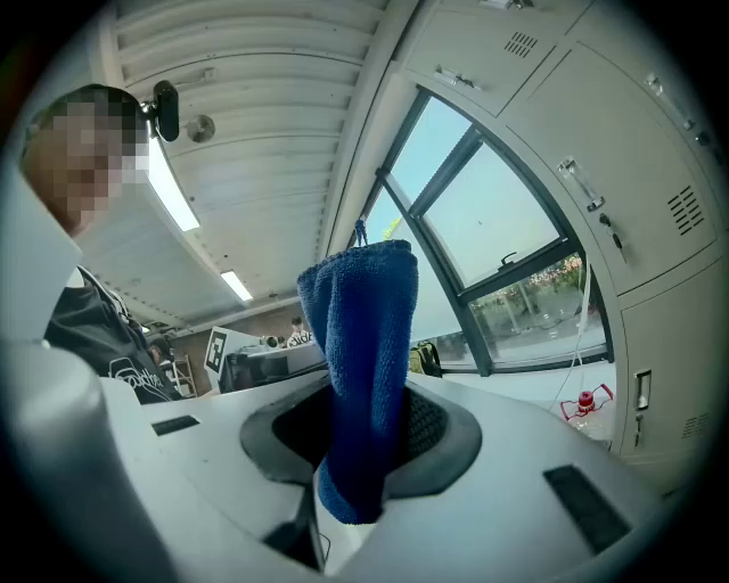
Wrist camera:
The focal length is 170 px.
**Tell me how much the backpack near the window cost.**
I can't tell what the backpack cost from a photo.

**Please verify whether the lens is less than 0.031 m from the cloth seen at 366,375. (Y/N)**
N

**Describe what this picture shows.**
A fisheye view of a room shows a blue towel hanging in the gripper, with a person on the left, windows and pale lockers on the right, and a ribbed white ceiling above.

**Could you work out the distance between pixel 437,233 and the cloth seen at 366,375? [meters] A rough figure will do. Answer in a sentence.**
Taking depth into account, pixel 437,233 and the cloth seen at 366,375 are 1.5 m apart.

**Find the distance between the panes seen at 501,216 and the camera. [meters] A rough figure will do. Answer in a sentence.**
Looking through the camera, the panes seen at 501,216 are about 0.9 m away.

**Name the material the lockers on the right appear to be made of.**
Painted metal

**Distance of pixel 399,329 from camera < 0.2 m? (Y/N)**
Y

